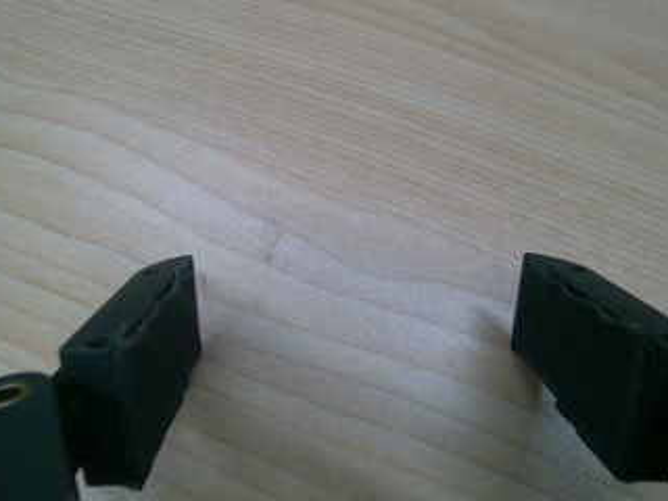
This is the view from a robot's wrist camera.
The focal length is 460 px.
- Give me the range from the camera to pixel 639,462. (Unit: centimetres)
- It's about 6.6 centimetres away.
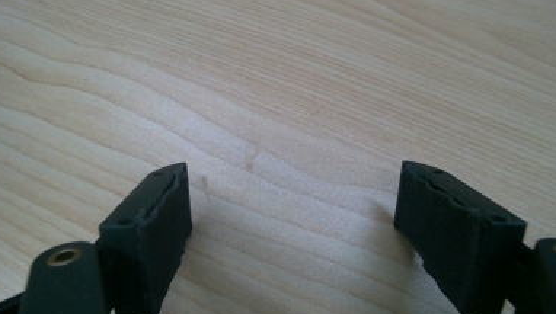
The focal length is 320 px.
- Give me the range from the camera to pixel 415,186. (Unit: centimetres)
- It's about 8.3 centimetres away.
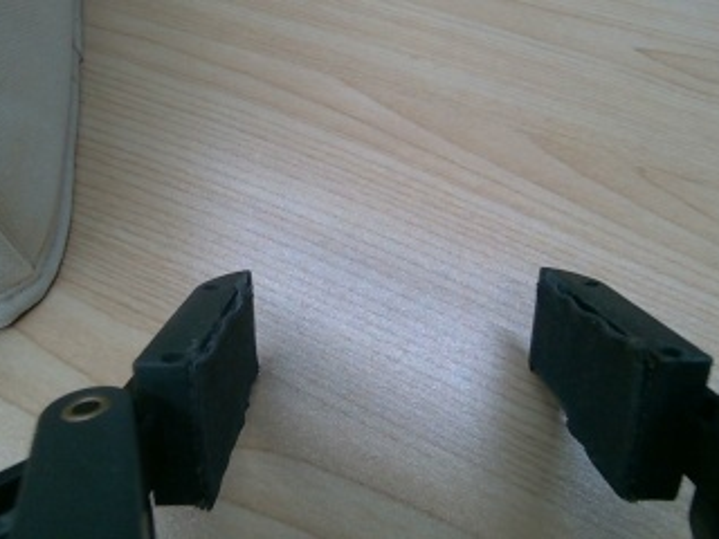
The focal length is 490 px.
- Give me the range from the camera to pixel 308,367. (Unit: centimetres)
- It's about 10.8 centimetres away.
